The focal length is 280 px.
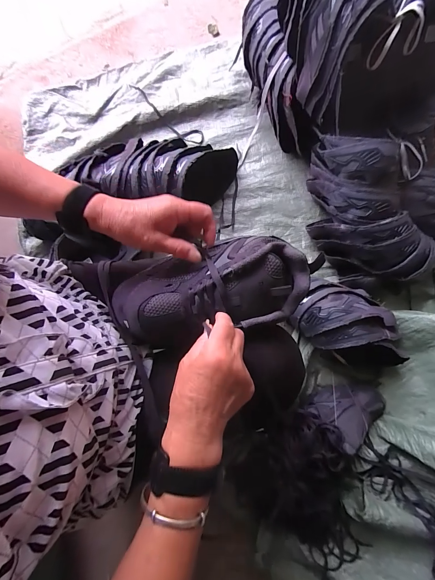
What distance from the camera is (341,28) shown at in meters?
0.522

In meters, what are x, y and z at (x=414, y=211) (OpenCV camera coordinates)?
(0.489, -0.196, 0.695)

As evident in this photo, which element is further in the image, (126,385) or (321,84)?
(321,84)

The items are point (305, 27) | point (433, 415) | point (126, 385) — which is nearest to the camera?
point (126, 385)

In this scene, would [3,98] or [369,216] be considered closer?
[369,216]

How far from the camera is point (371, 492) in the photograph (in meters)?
0.685

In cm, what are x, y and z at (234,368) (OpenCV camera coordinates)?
(1.6, 7.4, 26.1)

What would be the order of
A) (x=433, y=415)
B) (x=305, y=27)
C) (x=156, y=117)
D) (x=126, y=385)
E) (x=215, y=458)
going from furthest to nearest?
1. (x=156, y=117)
2. (x=433, y=415)
3. (x=305, y=27)
4. (x=126, y=385)
5. (x=215, y=458)

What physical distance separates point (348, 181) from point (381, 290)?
0.971ft

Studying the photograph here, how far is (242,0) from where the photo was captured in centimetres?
96.2

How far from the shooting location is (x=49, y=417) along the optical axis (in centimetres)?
21.7

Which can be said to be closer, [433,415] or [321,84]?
[321,84]

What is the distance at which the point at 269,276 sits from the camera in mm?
328

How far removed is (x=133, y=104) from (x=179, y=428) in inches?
37.98

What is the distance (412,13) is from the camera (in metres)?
0.538

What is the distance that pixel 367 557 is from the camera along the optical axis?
66.1cm

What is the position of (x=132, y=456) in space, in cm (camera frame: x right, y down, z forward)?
(-10.3, 20.1, 33.8)

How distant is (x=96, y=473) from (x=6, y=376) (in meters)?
0.180

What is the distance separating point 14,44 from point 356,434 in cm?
195.8

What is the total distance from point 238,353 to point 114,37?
1.158m

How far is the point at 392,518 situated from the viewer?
0.615 m

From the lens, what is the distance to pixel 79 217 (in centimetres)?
32.0

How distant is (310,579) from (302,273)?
0.754 m
